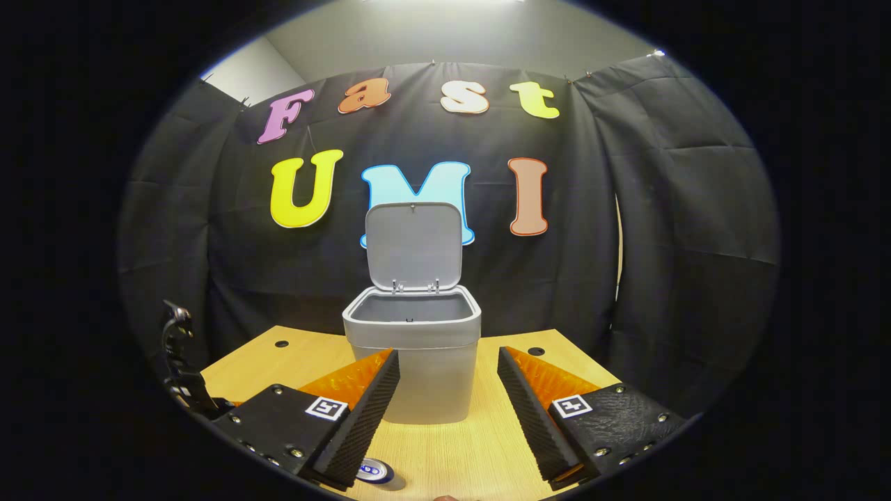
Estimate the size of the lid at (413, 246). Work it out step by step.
Physical size ~ 19.1 cm
Edges: (367, 246), (461, 246)
Size in the image = 461 - 367 = 94 px
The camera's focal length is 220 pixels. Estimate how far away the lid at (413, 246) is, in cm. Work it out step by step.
Depth = focal length * physical size / size in the image = 220 * 19.1 / 94 = 44.7 cm
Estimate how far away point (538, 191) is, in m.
0.666
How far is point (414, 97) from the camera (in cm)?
60.1
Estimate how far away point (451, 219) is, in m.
0.425
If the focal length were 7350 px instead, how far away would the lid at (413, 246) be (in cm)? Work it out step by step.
Depth = focal length * physical size / size in the image = 7350 * 19.1 / 94 = 1493.5 cm
